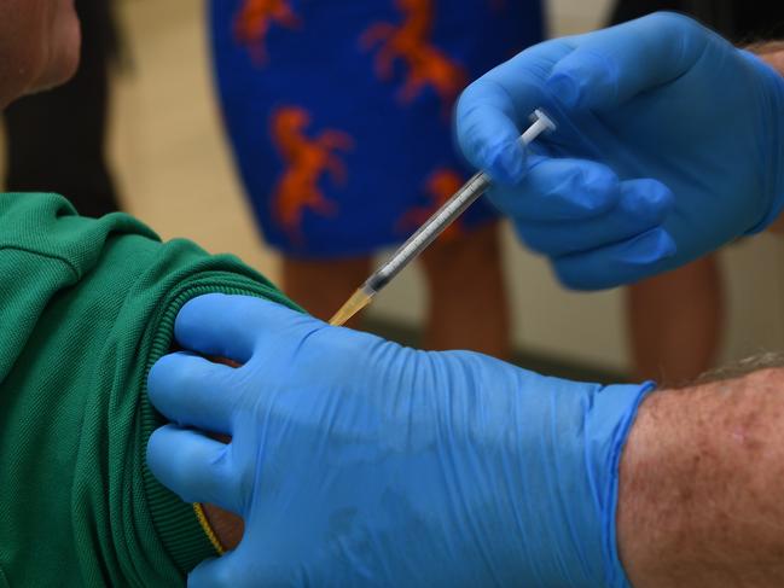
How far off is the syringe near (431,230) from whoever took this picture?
62 cm.
